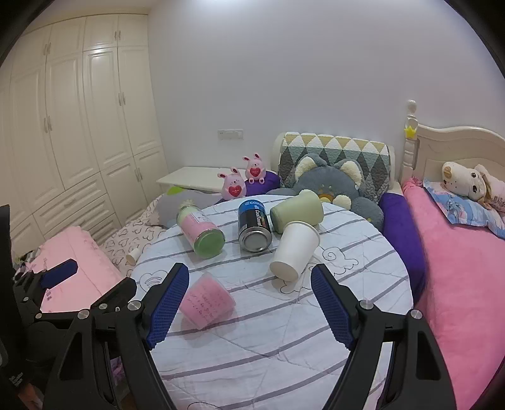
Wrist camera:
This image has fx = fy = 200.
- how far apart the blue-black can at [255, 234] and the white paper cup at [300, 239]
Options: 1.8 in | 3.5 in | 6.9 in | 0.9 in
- 3.5 in
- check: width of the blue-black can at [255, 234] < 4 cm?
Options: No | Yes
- No
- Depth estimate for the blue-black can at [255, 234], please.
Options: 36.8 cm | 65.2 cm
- 36.8 cm
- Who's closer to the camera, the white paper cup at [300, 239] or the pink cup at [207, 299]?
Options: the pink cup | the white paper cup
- the pink cup
